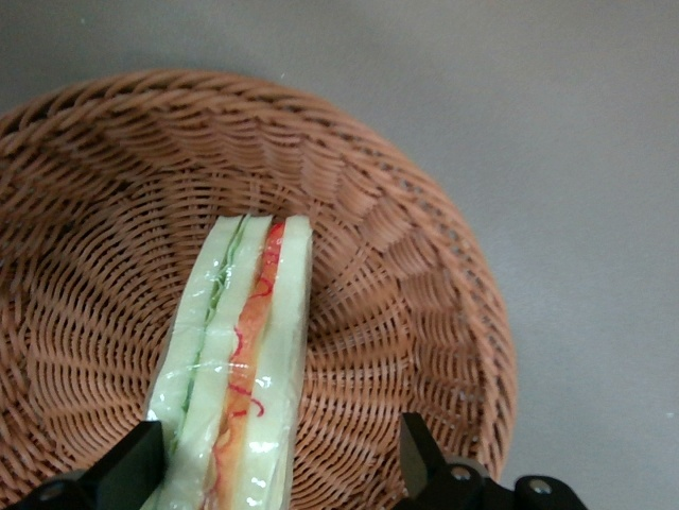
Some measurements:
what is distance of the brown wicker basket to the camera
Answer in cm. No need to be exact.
21 cm from the camera.
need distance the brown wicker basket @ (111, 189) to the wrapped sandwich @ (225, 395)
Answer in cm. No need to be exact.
I'd say 13 cm.
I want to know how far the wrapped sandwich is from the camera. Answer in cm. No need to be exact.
14 cm, roughly.
